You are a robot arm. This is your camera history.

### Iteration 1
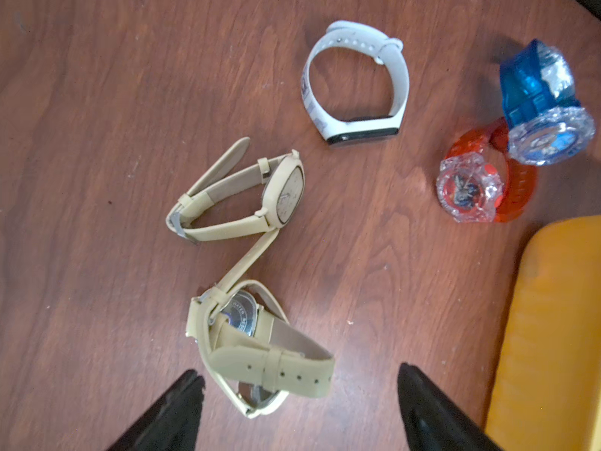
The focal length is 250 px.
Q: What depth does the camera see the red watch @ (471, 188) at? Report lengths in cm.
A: 15cm.
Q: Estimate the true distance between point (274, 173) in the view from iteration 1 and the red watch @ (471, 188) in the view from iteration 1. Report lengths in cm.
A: 12cm.
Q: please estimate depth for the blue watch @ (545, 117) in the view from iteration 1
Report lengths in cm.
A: 14cm.

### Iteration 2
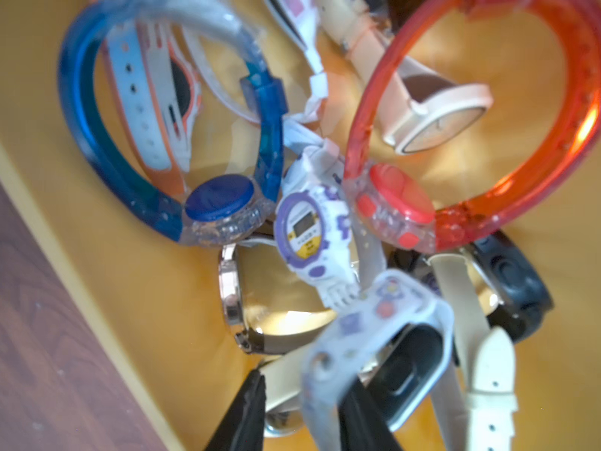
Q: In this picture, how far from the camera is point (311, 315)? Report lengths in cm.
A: 14cm.
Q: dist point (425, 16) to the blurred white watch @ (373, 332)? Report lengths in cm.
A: 9cm.
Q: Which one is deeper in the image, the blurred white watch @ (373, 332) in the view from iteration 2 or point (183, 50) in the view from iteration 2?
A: Point (183, 50) in the view from iteration 2.
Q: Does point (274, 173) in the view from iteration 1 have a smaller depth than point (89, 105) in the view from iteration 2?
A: No.
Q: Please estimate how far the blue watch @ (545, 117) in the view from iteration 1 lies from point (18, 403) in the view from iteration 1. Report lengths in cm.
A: 32cm.
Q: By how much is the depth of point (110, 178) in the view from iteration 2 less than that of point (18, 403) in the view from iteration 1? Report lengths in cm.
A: 5cm.
